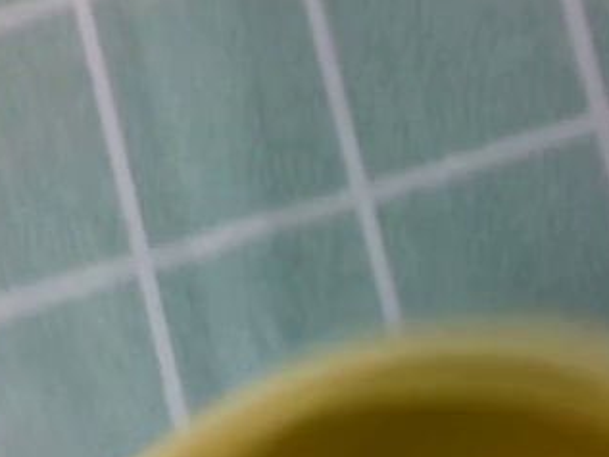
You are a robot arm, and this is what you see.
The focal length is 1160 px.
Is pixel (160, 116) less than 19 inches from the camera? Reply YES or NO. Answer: YES.
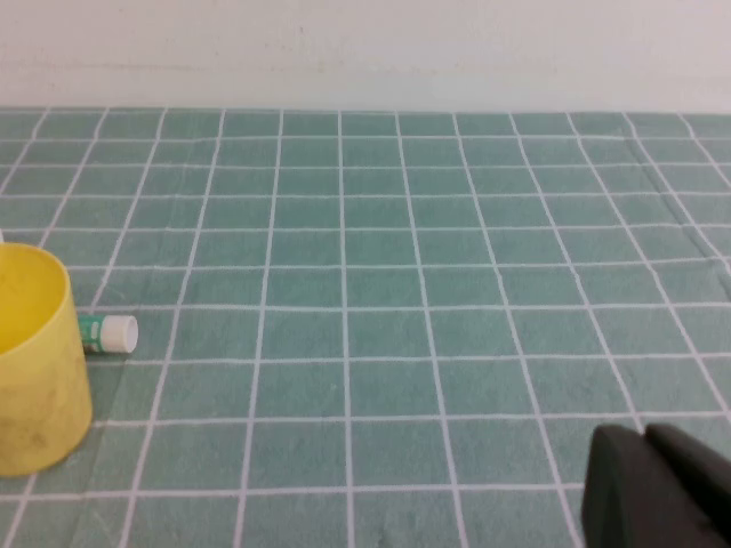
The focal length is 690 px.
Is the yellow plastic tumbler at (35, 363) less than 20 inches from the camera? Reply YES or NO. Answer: YES.
